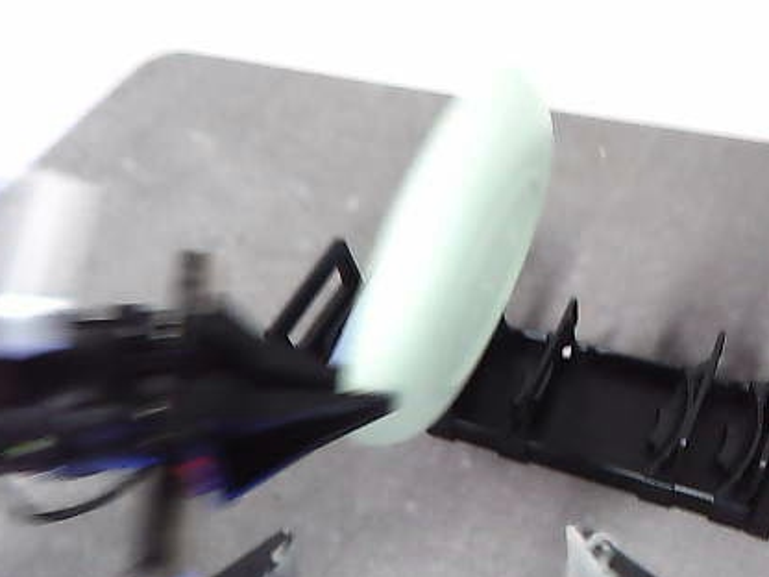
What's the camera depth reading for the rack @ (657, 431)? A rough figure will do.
In this image, the depth of the rack @ (657, 431) is roughly 629 millimetres.
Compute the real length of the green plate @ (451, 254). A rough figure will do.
The maximum extent of the green plate @ (451, 254) is roughly 213 millimetres.
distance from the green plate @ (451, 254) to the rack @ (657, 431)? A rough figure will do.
The distance from the green plate @ (451, 254) to the rack @ (657, 431) is 294 millimetres.
